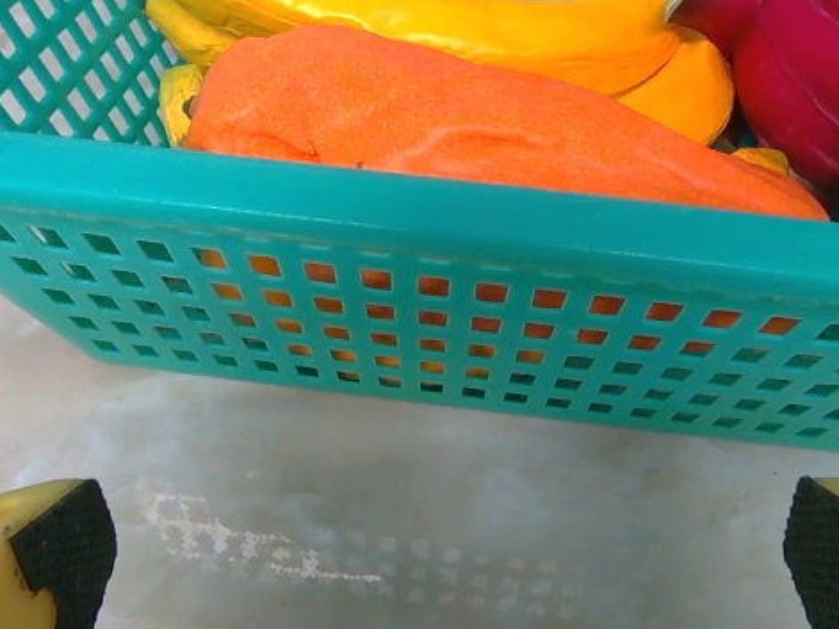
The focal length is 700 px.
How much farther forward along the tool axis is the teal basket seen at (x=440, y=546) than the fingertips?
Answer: Something like 53 millimeters.
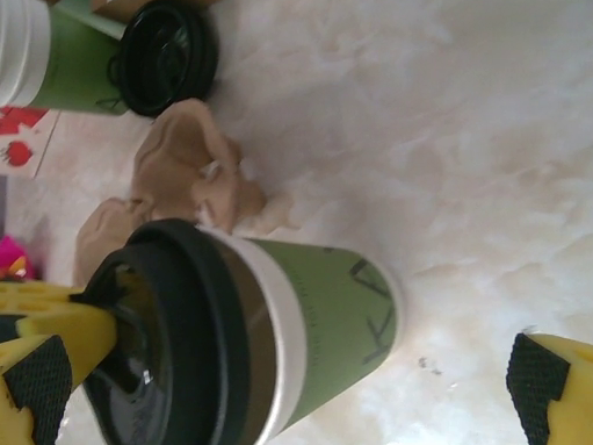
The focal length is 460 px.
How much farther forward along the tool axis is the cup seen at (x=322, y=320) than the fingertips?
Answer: Something like 58 millimeters.
